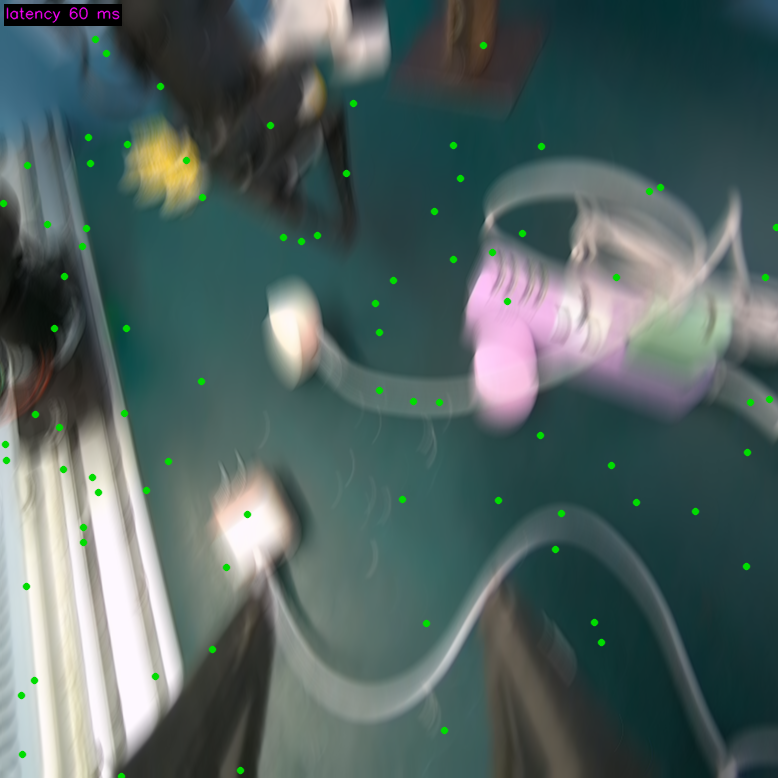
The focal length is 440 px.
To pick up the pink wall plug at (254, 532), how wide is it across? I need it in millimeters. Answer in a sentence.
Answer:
The pink wall plug at (254, 532) is roughly 45 mm across.
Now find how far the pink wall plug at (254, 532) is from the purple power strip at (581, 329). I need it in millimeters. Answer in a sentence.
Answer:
The 3D distance between the purple power strip at (581, 329) and the pink wall plug at (254, 532) comes to 253 mm.
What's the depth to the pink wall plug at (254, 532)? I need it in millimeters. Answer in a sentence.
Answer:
Looking through the camera, the pink wall plug at (254, 532) is about 277 mm away.
